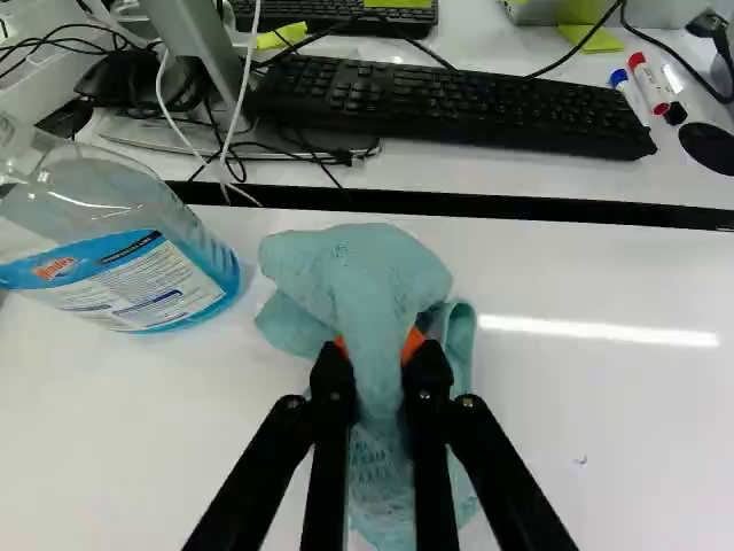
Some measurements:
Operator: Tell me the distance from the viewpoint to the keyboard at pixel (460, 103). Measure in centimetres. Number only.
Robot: 30.3
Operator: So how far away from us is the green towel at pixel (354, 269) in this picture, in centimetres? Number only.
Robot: 12.9
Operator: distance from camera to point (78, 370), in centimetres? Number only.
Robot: 22.3
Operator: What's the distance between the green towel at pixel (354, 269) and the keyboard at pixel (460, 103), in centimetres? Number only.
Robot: 28.0
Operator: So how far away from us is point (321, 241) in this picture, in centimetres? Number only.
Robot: 14.3
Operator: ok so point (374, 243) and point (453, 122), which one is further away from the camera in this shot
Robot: point (453, 122)
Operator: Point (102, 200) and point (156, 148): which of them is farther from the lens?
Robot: point (156, 148)
